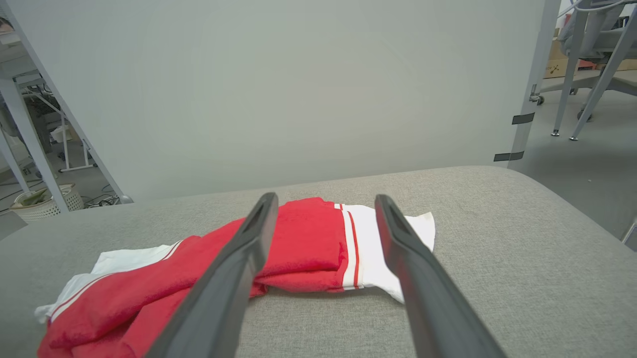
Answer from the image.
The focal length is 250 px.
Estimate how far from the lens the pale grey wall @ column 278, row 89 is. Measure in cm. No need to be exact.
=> 57 cm
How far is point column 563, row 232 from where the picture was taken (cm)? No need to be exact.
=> 28 cm
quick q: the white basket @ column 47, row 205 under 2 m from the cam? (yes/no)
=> yes
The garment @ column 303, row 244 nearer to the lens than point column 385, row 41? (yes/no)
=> yes
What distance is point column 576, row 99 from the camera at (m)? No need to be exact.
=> 1.70 m
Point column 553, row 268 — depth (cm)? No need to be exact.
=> 24 cm
